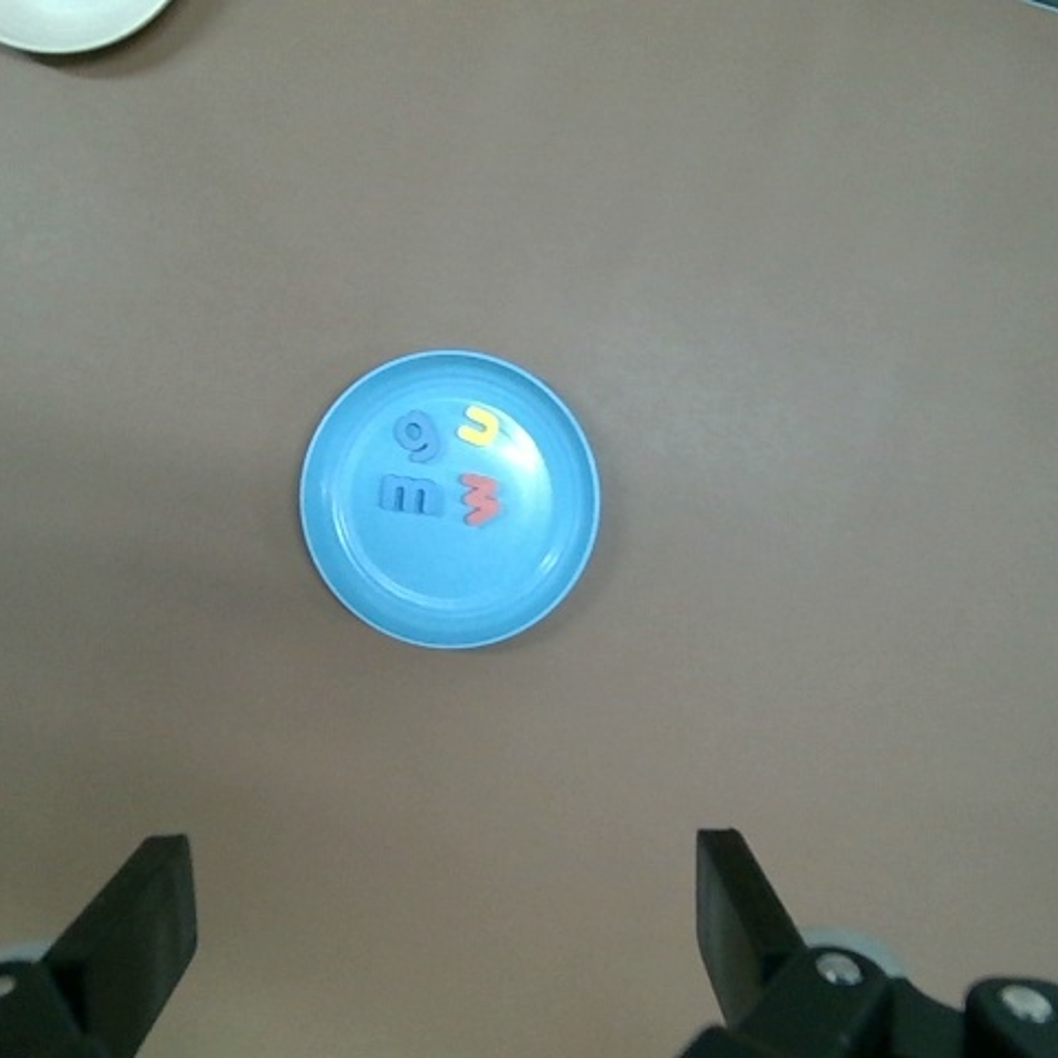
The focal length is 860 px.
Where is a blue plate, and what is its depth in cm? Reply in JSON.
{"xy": [457, 585], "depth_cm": 58.6}
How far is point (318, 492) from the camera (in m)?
0.570
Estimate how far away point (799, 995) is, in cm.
10.0
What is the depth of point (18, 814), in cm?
61.8
